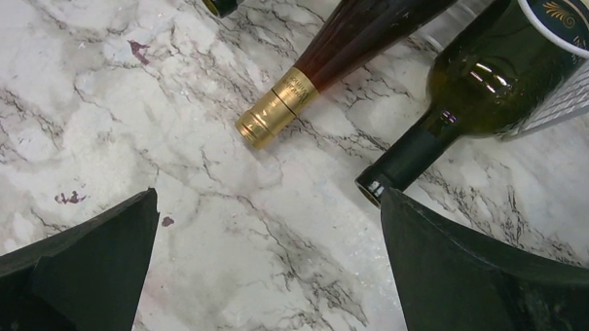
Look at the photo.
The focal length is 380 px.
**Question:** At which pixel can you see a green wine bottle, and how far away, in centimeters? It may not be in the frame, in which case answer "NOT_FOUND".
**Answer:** (484, 89), 25 centimeters

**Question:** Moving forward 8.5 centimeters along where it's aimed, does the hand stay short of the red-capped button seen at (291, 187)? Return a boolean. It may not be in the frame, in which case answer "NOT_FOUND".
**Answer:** NOT_FOUND

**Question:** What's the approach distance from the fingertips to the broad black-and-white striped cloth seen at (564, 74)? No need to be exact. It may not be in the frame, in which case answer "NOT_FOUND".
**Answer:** NOT_FOUND

